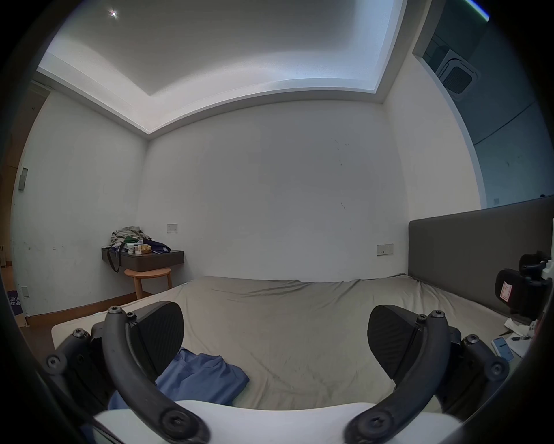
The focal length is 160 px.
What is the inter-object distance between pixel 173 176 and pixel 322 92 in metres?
1.968

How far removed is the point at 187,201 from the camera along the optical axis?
1631 mm

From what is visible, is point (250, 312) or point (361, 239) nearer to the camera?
point (250, 312)

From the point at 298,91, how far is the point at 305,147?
67.5 cm

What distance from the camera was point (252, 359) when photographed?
0.432m

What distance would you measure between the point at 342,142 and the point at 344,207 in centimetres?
64.0

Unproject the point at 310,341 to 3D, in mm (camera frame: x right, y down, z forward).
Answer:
(130, 468, 537)

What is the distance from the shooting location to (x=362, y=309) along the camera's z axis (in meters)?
0.743

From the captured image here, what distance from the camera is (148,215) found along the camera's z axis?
173.9 cm

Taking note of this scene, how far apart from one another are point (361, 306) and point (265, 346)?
0.590m

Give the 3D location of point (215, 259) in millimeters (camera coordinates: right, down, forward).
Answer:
(-613, 356, 1532)

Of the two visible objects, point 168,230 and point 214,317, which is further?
point 168,230

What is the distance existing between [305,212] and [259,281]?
2.410 feet

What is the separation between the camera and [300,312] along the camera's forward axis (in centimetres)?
80.1

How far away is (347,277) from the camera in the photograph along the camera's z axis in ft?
4.297

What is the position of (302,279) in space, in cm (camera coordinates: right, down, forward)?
(21.8, 49.0, 137.8)

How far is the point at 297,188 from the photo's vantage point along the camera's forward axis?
1.439 meters

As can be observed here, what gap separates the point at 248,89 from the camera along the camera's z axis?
149.8cm

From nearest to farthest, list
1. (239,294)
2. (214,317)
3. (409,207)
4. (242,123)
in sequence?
(214,317)
(239,294)
(409,207)
(242,123)

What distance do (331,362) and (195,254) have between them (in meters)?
1.581

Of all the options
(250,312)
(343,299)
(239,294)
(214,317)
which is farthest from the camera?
(239,294)

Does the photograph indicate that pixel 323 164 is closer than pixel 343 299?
No

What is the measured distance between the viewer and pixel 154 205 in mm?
1730
